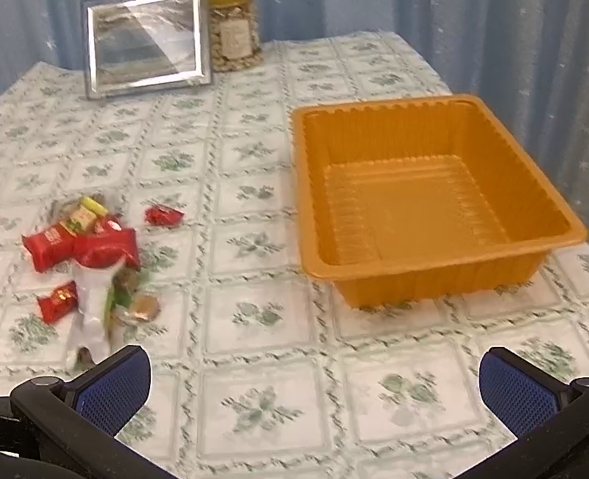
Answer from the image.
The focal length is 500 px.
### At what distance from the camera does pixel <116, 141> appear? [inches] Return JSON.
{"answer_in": 25.5}

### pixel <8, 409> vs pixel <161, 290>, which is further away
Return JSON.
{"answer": "pixel <161, 290>"}

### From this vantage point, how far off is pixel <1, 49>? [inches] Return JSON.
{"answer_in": 36.1}

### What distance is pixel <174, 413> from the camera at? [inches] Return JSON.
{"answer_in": 12.9}

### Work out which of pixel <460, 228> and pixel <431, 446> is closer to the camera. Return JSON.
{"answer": "pixel <431, 446>"}

